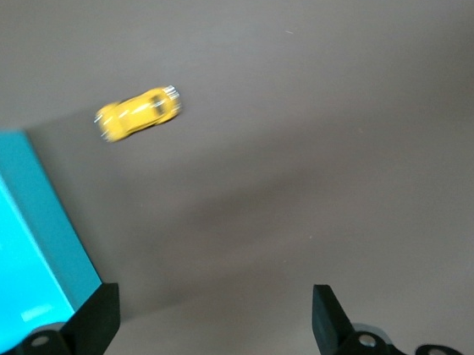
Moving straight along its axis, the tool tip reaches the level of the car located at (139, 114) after 30 cm.
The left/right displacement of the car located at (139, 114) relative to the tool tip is 13 cm left.
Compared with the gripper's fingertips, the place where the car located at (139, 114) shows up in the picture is higher.
